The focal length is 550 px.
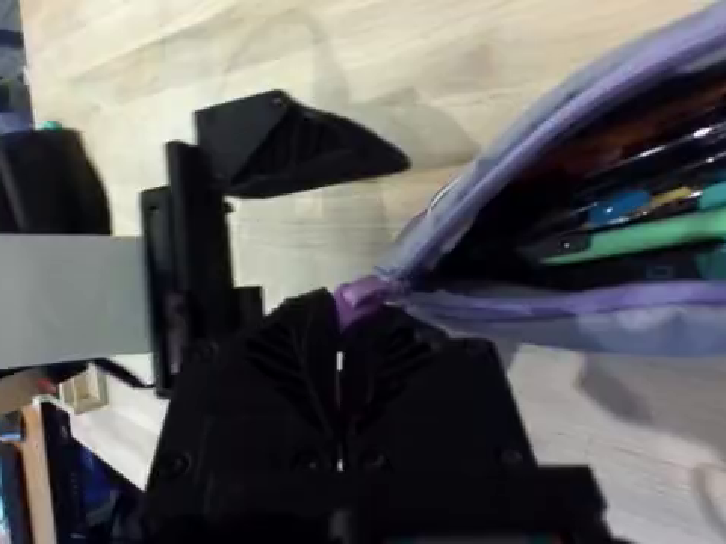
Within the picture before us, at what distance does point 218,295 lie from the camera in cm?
27.0

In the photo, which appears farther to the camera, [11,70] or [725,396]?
[11,70]

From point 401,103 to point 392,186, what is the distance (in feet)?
0.16

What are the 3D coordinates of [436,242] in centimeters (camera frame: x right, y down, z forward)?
(2.8, -1.2, 21.9)

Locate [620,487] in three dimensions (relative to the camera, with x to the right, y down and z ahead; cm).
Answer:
(12.3, 10.3, 27.3)

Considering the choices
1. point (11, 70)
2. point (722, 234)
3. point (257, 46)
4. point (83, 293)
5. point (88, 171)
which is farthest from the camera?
point (11, 70)

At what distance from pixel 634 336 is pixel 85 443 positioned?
79.6cm

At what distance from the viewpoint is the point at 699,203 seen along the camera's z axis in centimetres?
20.8

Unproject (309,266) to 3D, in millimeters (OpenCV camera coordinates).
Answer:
(-39, -4, 399)

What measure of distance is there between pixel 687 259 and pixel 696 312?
5.6 centimetres

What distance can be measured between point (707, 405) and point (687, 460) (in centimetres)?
2.7

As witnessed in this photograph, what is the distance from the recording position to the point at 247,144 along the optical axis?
10.06 inches

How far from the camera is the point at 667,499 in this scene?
0.26 m

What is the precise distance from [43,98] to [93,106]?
0.16m

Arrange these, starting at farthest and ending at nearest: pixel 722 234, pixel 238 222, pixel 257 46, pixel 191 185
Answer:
pixel 238 222 > pixel 257 46 > pixel 191 185 > pixel 722 234

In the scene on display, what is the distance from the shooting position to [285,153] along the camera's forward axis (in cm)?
25.7

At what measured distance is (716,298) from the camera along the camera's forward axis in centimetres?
16.0

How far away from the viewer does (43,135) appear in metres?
0.28

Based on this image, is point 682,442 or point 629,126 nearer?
point 629,126

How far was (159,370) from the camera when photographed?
0.836ft

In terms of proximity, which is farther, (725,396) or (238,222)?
(238,222)

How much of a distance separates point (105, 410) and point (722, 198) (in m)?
0.71

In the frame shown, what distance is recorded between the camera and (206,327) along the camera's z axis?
0.27m
